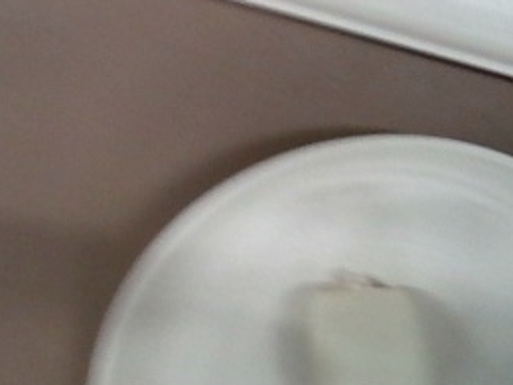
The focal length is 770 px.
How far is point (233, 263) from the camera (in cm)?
26.0
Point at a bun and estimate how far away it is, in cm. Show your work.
Position in the image: (350, 350)
Edges: (312, 375), (427, 341)
Span in pixels = sqrt((427 - 312)^2 + (375 - 341)^2) = 120 px
Real span: about 4.3 cm
Distance from the camera = focal length * real span / span in pixels = 770 * 4.3 / 120 = 27.6 cm
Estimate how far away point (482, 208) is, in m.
0.255
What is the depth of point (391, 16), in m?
0.253
